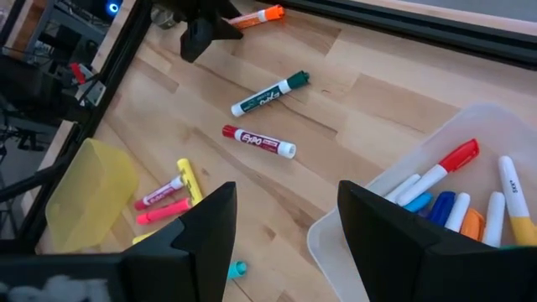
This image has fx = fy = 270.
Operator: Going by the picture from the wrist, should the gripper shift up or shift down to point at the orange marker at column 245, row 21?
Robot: Up.
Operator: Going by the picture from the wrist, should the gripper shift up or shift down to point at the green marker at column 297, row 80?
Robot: Up.
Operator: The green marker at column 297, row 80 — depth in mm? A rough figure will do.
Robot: 351 millimetres.
